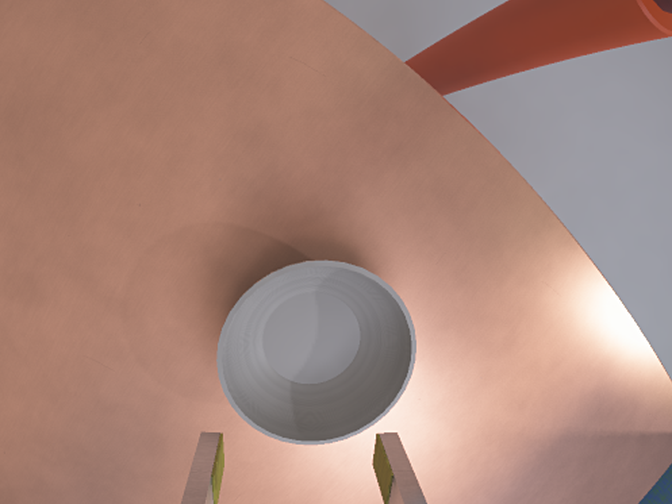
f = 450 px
**Question:** sideways offset pixel x=425, y=392 vs gripper
No need to be exact. Don't use digits.
**Answer:** Right ten centimetres.

**Question:** gripper-frame offset to the bowl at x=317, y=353? No need to be exact. Don't use digits.
**Answer:** Right two centimetres, up zero centimetres, forward ten centimetres.

**Question:** Would you say pixel x=20, y=351 is left or right of the gripper?
**Answer:** Left.

**Question:** Left/right offset of pixel x=338, y=238 with respect to the end effector? No need to be exact. Don't use digits.
**Answer:** Right three centimetres.

**Question:** what's the forward distance to pixel x=338, y=238 from the fingertips along the tool axis
No need to be exact. Don't use digits.
**Answer:** Eleven centimetres.

**Question:** Along the approach axis only, how far from the fingertips to pixel x=20, y=351? No need to be exact. Don't use digits.
**Answer:** Ten centimetres.

